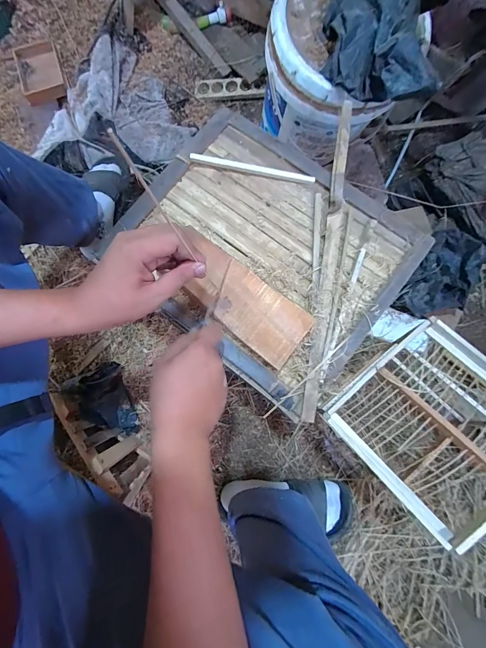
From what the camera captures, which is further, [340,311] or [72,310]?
[340,311]

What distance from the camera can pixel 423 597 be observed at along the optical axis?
2.034ft

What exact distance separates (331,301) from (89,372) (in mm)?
584

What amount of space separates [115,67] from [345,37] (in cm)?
64.6

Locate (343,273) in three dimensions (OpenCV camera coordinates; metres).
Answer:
(0.150, -0.078, 0.473)

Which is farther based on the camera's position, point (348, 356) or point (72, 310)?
point (348, 356)

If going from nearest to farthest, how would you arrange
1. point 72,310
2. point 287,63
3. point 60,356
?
point 72,310
point 287,63
point 60,356

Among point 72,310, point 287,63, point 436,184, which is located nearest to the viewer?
point 72,310

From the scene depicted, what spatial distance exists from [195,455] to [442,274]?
0.772 m

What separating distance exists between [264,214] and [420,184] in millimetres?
670

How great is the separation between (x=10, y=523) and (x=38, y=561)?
0.047 meters

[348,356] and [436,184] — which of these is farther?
[436,184]

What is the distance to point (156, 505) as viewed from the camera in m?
0.286

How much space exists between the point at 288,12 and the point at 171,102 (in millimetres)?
449

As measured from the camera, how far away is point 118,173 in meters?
0.808

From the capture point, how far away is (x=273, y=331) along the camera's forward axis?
0.428 metres

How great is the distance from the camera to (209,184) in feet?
1.626

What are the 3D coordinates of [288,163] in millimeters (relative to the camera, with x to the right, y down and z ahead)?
(74, -265, 503)

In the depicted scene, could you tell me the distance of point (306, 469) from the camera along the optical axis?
76.1 centimetres

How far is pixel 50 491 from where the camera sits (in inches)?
14.24

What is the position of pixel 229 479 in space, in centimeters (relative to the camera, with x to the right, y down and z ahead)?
(-3.5, 36.3, 74.5)

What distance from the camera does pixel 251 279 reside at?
439 mm

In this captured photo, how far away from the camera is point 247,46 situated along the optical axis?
0.899 m
